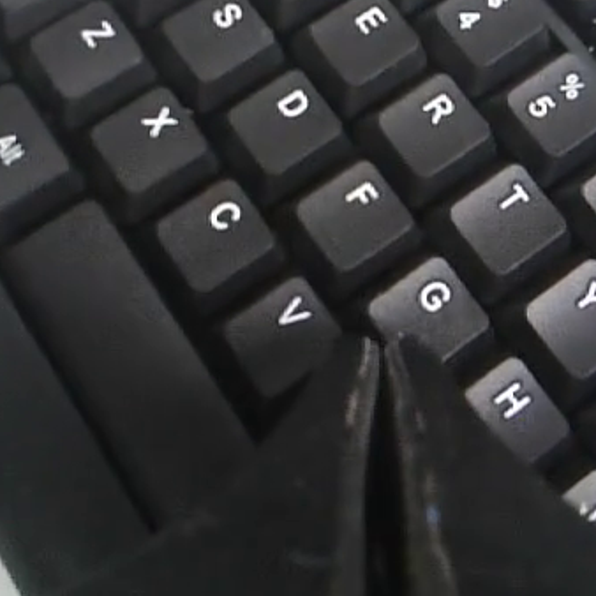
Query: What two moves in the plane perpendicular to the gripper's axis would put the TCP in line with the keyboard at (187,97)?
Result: left 30 mm, then up 41 mm
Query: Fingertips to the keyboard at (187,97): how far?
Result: 62 mm
